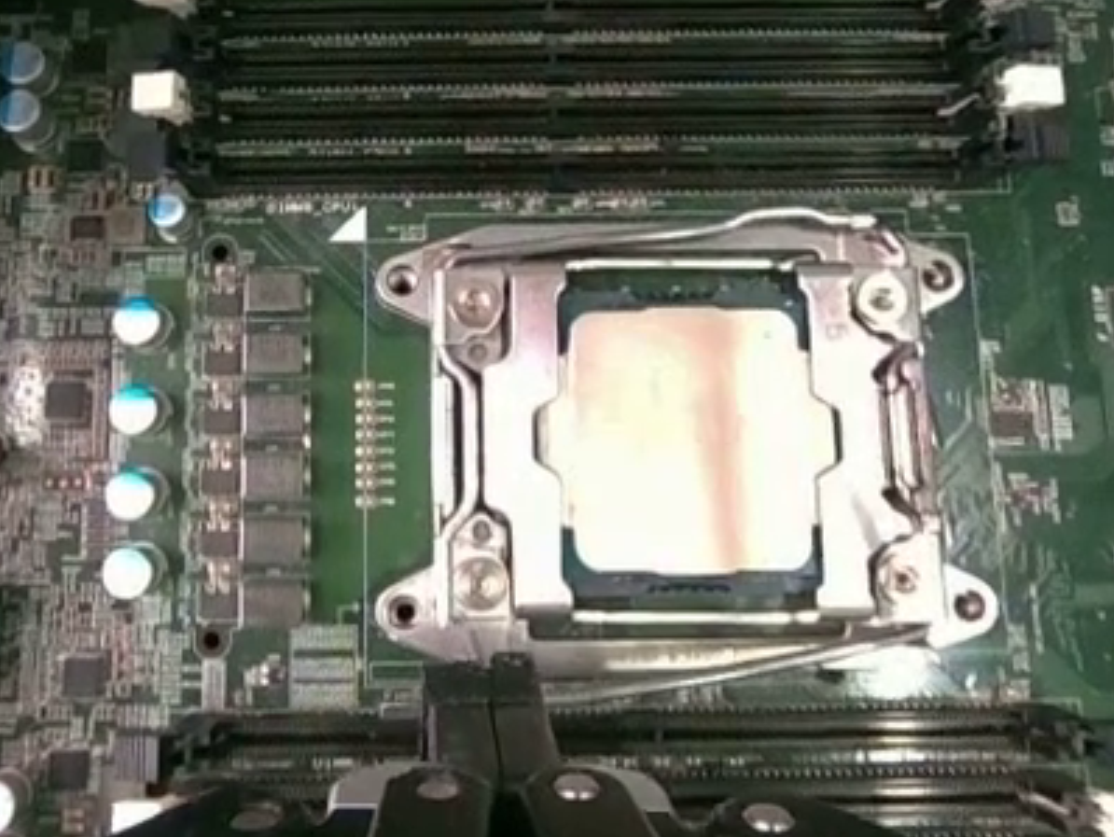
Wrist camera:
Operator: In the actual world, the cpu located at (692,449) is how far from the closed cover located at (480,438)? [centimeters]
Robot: approx. 3.5 cm
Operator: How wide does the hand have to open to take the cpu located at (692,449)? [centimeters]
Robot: approx. 4.9 cm
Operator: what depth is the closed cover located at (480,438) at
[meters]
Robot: approx. 0.185 m
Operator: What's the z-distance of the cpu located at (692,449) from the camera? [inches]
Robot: approx. 7.1 in
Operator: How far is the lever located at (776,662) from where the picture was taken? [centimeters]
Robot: approx. 18.0 cm
